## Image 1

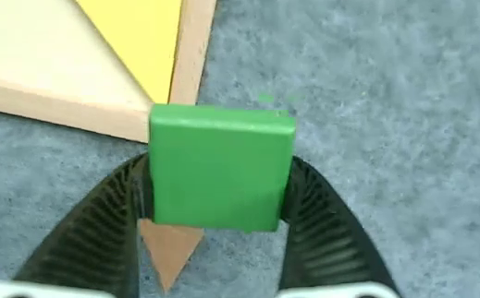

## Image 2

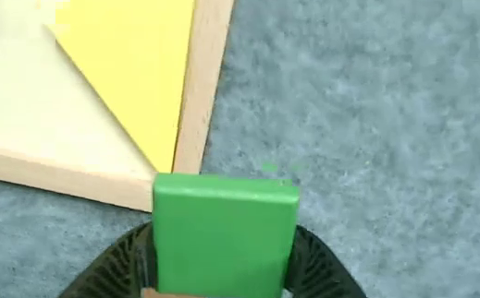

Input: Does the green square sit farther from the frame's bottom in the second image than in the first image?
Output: No
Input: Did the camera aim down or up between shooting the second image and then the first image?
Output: Down
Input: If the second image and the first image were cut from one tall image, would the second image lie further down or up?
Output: Up
